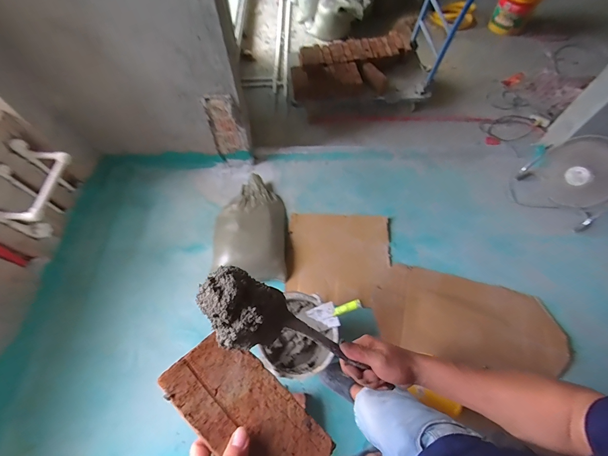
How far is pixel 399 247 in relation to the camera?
160.1 centimetres

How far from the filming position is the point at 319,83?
5.948 ft

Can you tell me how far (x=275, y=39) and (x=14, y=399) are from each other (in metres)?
2.728

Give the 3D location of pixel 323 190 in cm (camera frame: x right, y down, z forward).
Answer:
(11.5, -21.7, 171.0)

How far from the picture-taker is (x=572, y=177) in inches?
62.61

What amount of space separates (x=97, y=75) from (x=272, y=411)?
4.932 ft

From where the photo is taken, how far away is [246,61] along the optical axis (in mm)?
2385

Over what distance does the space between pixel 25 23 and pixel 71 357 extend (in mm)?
1322

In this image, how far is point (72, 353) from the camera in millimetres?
1314

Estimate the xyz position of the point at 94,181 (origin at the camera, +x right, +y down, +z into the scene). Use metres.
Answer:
(-1.166, -0.256, 1.648)

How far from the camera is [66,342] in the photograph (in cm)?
132.8

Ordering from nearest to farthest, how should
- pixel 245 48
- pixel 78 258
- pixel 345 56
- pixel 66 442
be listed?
pixel 66 442 → pixel 78 258 → pixel 345 56 → pixel 245 48

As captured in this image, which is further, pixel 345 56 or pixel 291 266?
pixel 345 56

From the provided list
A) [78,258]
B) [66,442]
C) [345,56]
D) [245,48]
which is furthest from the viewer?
[245,48]

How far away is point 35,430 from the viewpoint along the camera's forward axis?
1.164 meters

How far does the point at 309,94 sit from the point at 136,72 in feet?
3.216

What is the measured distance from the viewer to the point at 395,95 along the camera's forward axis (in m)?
1.940

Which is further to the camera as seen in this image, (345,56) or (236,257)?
(345,56)

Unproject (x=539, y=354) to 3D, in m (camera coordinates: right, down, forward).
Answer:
(1.048, 0.561, 1.320)

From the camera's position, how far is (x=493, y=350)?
1.314m

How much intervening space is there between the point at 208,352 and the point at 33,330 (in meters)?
1.395

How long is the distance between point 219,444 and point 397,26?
2.779m

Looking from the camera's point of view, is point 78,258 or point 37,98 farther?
point 78,258
